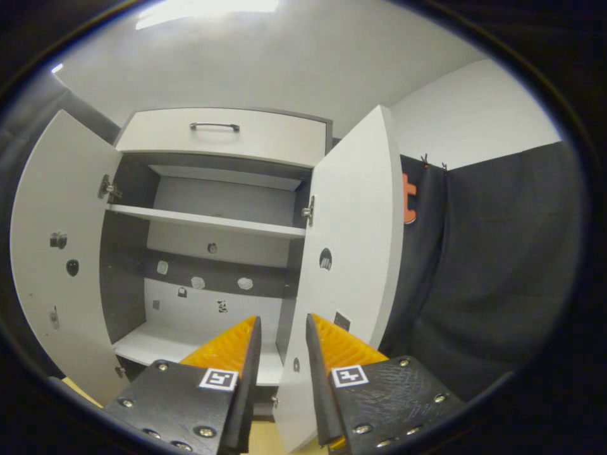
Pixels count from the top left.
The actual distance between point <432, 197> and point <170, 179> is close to 1148 mm.
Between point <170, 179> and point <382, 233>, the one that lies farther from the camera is point <170, 179>.
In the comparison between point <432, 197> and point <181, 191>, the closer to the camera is point <181, 191>.
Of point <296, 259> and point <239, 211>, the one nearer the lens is point <296, 259>.
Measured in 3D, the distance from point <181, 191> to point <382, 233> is 648 mm.
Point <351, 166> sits 253 mm from the camera.
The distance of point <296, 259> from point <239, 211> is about 283 mm.
